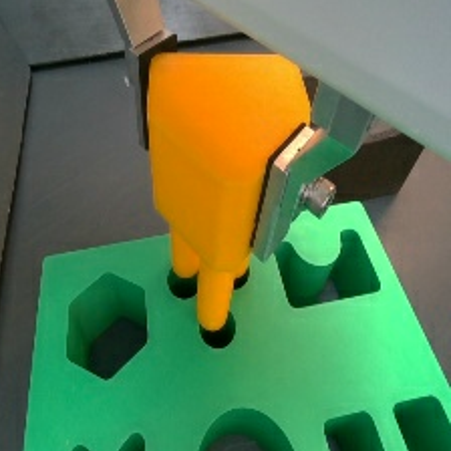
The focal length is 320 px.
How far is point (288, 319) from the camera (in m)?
0.190
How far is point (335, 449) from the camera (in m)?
0.198
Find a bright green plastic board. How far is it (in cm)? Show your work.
Position in the image: (357, 369)
Edges: (35, 351), (429, 351)
Size in the image = 429 − 35 = 394 px
True size ≈ 22.8 cm
Distance = focal length × true size / size in the image = 320 × 22.8 / 394 = 18.5 cm
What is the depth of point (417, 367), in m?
0.175
